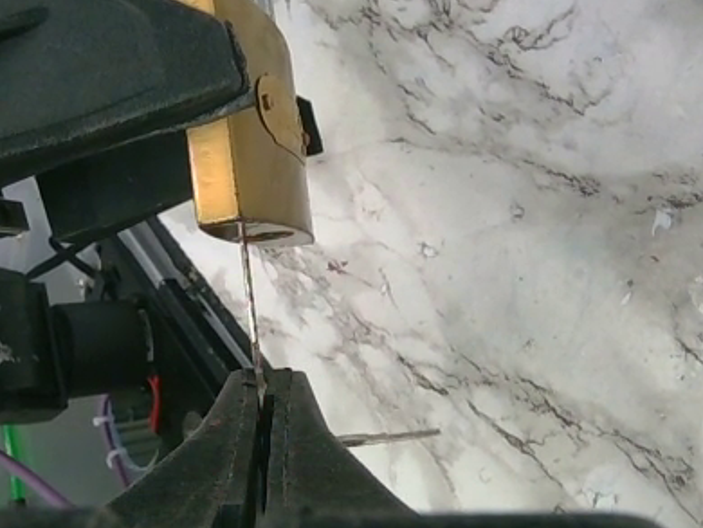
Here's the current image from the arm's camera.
1. Between the spot at pixel (224, 128) and the spot at pixel (134, 395), how far is it, in m? Leave out the unit.
0.403
2. Which one is closer up, the spot at pixel (224, 128) or the spot at pixel (566, 118)?
spot at pixel (224, 128)
3. From the spot at pixel (372, 292), how far is the spot at pixel (680, 503), in m? Leave out the unit.
0.149
4. Hey, which is nearer the camera, the spot at pixel (134, 395) or the spot at pixel (8, 29)?
spot at pixel (8, 29)
5. I'd like the distance from the camera to the spot at pixel (680, 503). Measure in m. Leave out the unit.
0.221
6. Distance, the spot at pixel (325, 18) to the spot at pixel (566, 118), in m? Leave out the unit.
0.141
